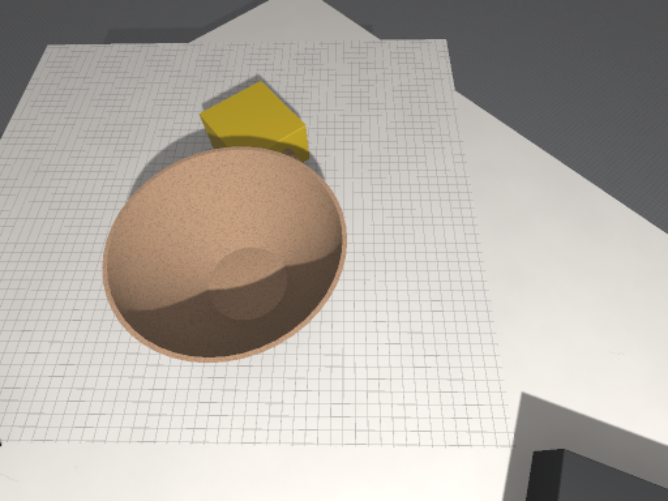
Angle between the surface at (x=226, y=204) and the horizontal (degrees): 55
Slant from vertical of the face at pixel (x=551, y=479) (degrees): 0
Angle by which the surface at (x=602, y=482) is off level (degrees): 0
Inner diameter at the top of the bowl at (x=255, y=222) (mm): 161
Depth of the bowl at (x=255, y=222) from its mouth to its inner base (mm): 73
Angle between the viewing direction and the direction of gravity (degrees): 28
